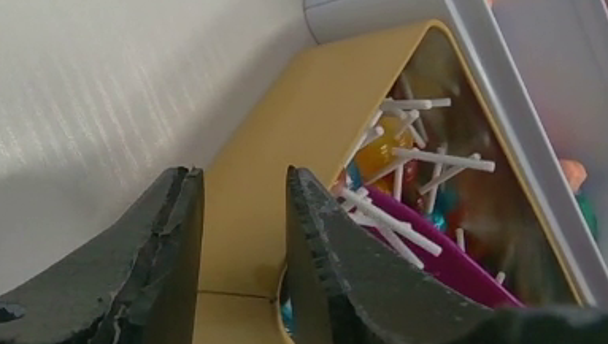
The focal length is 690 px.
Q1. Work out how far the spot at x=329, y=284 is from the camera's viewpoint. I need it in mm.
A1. 86

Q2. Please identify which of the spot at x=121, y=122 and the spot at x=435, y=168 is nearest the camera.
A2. spot at x=121, y=122

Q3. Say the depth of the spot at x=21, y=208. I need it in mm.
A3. 155

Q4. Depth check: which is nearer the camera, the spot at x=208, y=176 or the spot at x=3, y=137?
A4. spot at x=3, y=137

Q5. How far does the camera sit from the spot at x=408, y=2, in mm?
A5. 220

